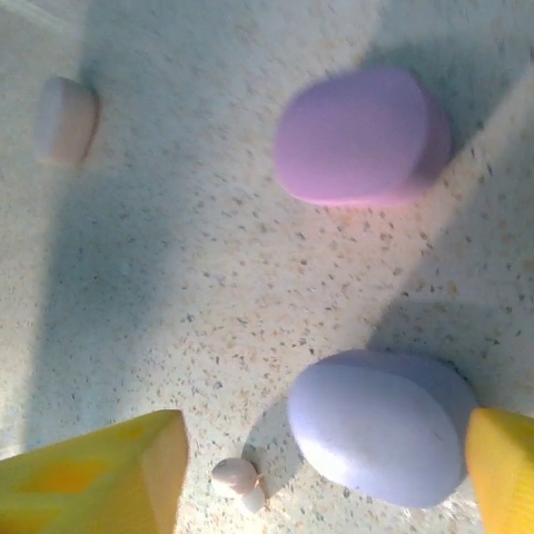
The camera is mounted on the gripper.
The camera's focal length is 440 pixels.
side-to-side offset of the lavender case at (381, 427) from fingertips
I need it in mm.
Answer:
15 right
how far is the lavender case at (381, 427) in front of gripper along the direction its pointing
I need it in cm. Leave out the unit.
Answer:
2.0
